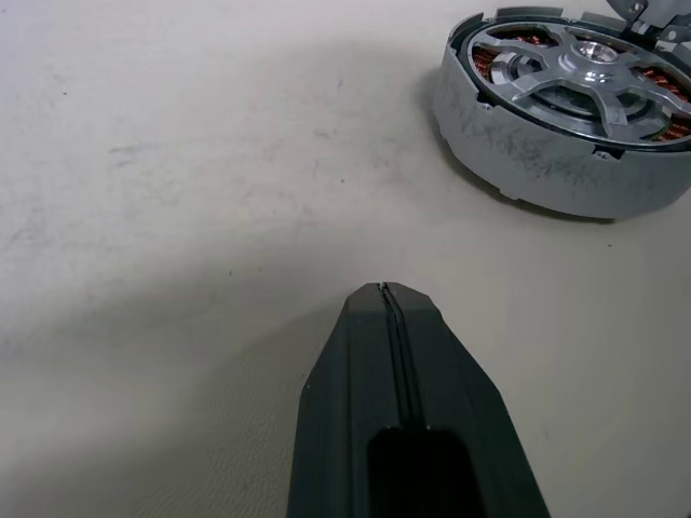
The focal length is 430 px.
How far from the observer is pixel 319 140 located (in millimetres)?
152

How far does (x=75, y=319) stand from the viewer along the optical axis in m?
0.102

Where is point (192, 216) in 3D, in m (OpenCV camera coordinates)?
(-0.044, -0.013, 0.126)

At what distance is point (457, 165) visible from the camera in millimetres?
150

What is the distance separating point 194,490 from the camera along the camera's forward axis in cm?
8.1

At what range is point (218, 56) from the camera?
0.182m

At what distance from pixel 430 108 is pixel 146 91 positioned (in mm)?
110

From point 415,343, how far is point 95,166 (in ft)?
0.396

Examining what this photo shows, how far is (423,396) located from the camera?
0.200ft

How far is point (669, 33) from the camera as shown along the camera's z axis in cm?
15.7

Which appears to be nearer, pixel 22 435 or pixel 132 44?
pixel 22 435

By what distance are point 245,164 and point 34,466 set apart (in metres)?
0.097

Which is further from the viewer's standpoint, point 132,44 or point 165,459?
point 132,44

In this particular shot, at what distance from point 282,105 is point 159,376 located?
0.362 ft

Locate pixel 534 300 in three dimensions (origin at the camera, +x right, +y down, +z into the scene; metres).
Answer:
(0.052, 0.011, 0.116)

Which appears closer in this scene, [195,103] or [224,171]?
[224,171]

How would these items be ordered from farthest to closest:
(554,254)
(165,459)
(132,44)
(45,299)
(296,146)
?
1. (132,44)
2. (296,146)
3. (554,254)
4. (45,299)
5. (165,459)

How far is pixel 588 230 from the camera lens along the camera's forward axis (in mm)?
136

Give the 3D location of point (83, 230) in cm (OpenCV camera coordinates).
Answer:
(-7.3, -0.8, 11.9)

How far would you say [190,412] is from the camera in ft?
0.297

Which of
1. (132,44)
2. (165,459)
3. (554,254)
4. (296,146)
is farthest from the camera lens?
(132,44)

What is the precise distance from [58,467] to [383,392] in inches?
2.70

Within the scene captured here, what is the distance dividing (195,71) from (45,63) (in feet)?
0.194
